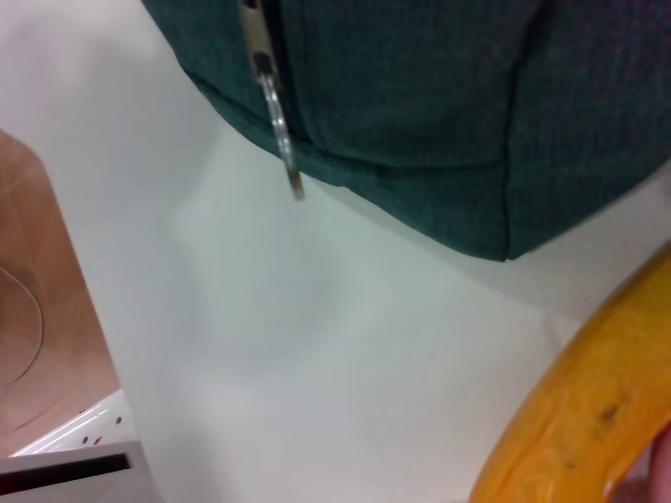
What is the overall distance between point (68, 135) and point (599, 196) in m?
0.243

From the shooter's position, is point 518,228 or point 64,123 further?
point 64,123

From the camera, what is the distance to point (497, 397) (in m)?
0.219

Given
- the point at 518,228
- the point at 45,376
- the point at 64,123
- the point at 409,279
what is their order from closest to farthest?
the point at 518,228 → the point at 409,279 → the point at 64,123 → the point at 45,376

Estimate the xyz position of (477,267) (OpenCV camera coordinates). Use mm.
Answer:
(48, 5, 227)

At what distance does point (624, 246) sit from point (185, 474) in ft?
0.613

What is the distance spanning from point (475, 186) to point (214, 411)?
15.2 centimetres

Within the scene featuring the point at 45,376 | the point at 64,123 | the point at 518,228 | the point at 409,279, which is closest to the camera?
the point at 518,228

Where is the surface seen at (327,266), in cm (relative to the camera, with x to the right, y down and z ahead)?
(-0.6, 0.5, 24.8)

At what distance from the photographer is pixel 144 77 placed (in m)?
0.294

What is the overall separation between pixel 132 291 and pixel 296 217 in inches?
3.26

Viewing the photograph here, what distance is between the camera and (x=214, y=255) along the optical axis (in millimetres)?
267

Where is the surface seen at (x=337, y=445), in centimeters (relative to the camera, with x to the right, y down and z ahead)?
(-0.2, 7.2, 23.7)

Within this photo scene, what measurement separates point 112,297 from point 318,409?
0.109 m

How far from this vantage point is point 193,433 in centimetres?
25.8

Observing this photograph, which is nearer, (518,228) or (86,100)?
(518,228)

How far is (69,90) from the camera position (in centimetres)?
30.8

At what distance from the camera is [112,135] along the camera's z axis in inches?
11.65

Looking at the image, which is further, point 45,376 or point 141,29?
point 45,376

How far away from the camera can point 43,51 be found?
317 mm

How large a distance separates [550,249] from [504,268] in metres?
0.017

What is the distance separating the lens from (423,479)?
0.224 metres

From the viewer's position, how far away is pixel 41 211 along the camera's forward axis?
1.325 meters
